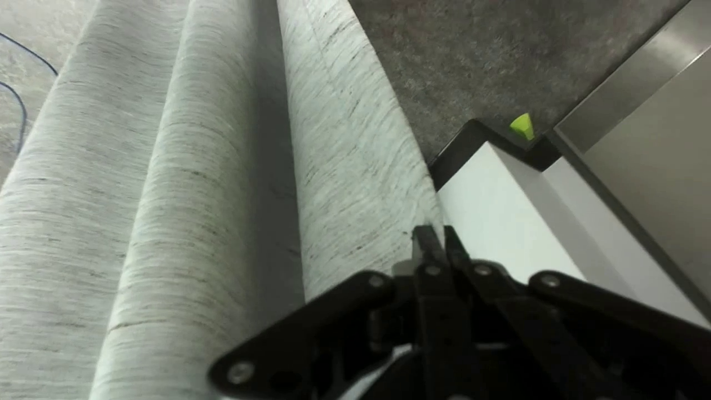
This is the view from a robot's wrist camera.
Question: I want to know how far the spot at (496, 206) is from the spot at (393, 48). I need it in centimeters. Leave out the unit.
Answer: 71

Question: The spot at (610, 206) and the spot at (469, 128): distance (centimeters)? Leave out the unit.
Answer: 64

Question: How much more remote from the camera is the spot at (469, 128) than the spot at (393, 48) (centimeters)? Leave out the unit.
Answer: 32

Question: What is the true 3D distance from the spot at (680, 111) to the spot at (338, 344) (centimeters)? Leave out the unit.
Answer: 187

Question: Quick one: depth of the spot at (496, 206) (centimeters)? Leave out the unit.
Answer: 156

